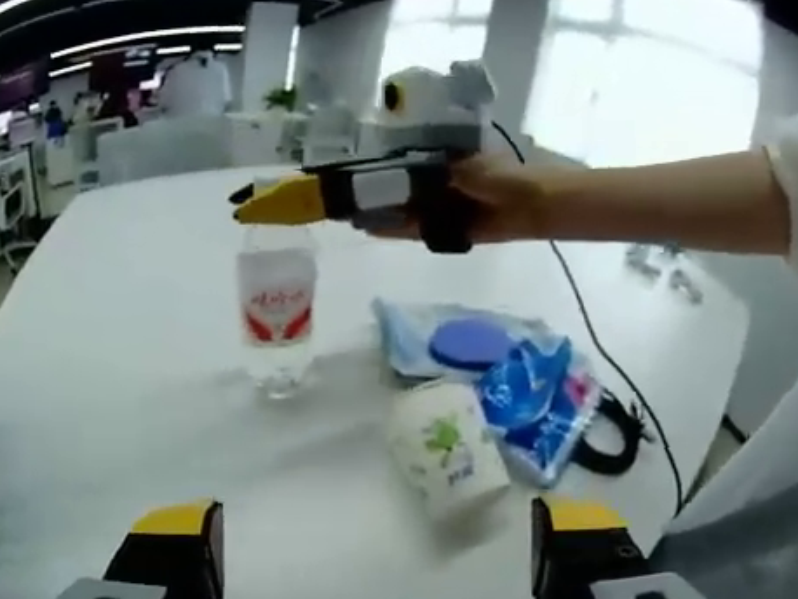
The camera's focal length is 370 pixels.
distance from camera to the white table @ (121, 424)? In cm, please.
25.0 cm.
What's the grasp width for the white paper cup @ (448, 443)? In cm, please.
6.3 cm.
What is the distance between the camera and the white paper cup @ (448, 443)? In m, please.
0.216 m.
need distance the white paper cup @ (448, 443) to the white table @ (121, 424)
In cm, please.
25.1 cm.
